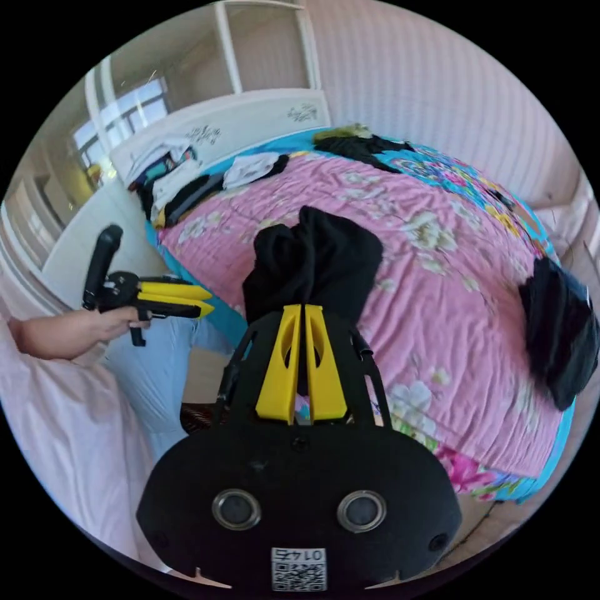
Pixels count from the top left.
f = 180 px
Operator: Can you tell how far the spot at pixel column 394, row 294 is from the camera? Spell it out.
Robot: three hundred forty-one millimetres
Operator: hey which is further back, the spot at pixel column 411, row 239 or the spot at pixel column 430, row 184
Robot: the spot at pixel column 430, row 184
Operator: Please tell me the depth of the spot at pixel column 385, row 205 as seen from the camera. Spell it out.
Robot: five hundred seven millimetres
Operator: What's the range from the camera to the spot at pixel column 367, row 190? Spell it out.
Robot: five hundred fifty-four millimetres
Operator: whats closer to the camera the spot at pixel column 213, row 185 or the spot at pixel column 445, row 395
Robot: the spot at pixel column 445, row 395
Operator: If you measured straight from the spot at pixel column 394, row 294 to the spot at pixel column 367, row 190 with a ruler, what would you get? Spell it out.
Robot: four hundred sixty-five millimetres
